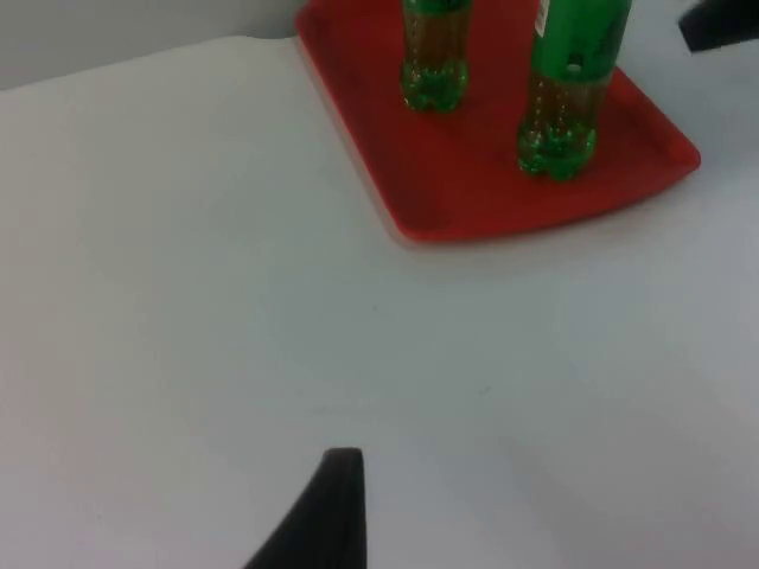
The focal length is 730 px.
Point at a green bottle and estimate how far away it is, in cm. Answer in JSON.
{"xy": [578, 32], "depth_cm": 48.3}
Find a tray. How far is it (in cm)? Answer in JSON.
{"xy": [452, 184], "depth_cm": 58.1}
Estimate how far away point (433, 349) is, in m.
0.481
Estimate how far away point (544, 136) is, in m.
0.557
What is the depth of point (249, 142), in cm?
62.0
